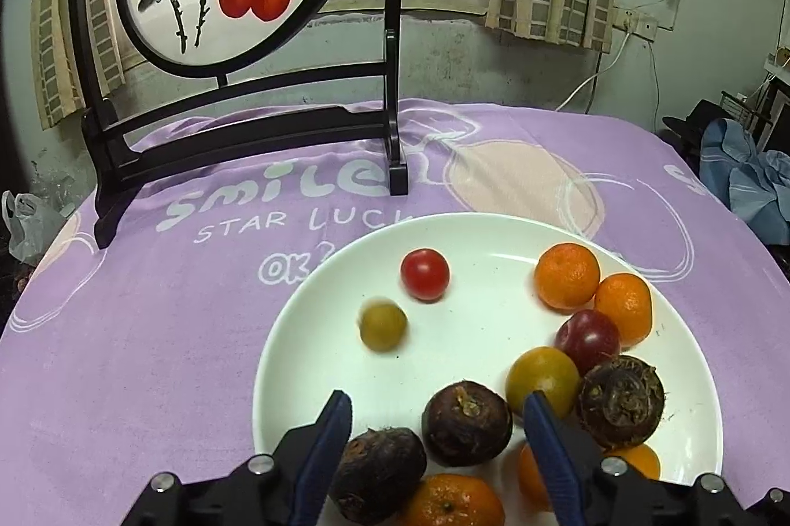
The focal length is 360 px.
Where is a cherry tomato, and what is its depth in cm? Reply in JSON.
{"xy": [424, 268], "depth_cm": 21.1}
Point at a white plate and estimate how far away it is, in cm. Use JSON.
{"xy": [488, 317], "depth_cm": 22.1}
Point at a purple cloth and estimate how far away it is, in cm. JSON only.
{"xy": [132, 307], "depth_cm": 20.4}
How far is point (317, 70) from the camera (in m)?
0.267
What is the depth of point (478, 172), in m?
0.328
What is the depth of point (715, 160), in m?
0.722
